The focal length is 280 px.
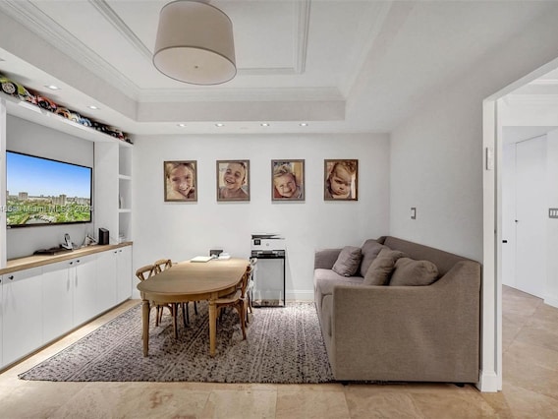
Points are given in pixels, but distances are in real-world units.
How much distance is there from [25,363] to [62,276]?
81cm

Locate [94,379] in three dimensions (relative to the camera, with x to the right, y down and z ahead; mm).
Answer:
(-1489, 1373, 2280)

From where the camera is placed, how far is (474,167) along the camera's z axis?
2147mm

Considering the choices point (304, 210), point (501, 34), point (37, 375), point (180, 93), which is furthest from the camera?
point (304, 210)

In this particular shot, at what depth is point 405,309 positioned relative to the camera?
2102 mm

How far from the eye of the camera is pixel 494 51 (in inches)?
76.8

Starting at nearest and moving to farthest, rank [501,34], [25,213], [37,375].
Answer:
[501,34] < [37,375] < [25,213]

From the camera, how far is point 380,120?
359cm

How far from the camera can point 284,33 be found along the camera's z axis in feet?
7.88

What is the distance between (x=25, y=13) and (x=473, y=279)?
3.86 metres

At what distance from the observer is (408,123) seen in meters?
3.45

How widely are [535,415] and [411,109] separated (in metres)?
2.85

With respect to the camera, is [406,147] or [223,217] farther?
[223,217]

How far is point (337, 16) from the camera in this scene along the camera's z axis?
2.15 m

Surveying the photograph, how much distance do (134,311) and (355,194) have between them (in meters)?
3.49

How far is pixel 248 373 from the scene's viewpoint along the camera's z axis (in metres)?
2.32

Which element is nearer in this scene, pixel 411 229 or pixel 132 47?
pixel 132 47

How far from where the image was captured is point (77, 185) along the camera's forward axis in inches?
144

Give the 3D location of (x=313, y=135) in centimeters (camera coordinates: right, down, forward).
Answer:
(53, -111, 420)

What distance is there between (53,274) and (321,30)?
349 cm

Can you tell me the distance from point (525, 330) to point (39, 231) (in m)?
5.51

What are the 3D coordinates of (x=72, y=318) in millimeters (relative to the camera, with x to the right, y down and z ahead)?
(-2289, 1204, 3123)
